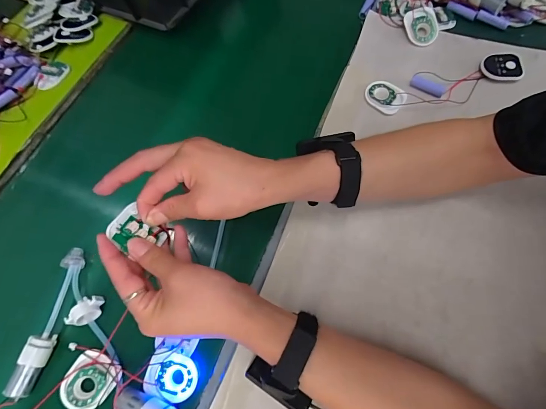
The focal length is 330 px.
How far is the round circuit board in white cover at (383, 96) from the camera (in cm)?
48.0
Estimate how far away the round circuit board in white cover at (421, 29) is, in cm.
51.9
